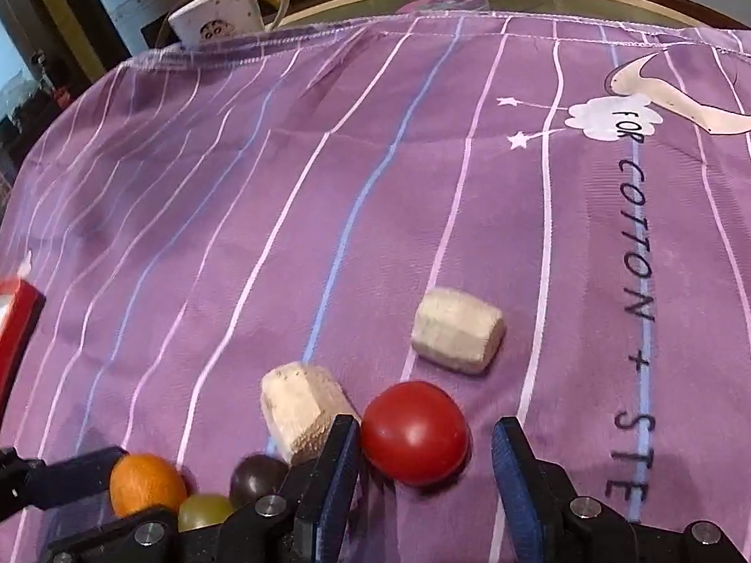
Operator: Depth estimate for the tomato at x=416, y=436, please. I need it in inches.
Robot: 4.5 inches
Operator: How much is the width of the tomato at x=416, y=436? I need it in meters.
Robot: 0.033 meters
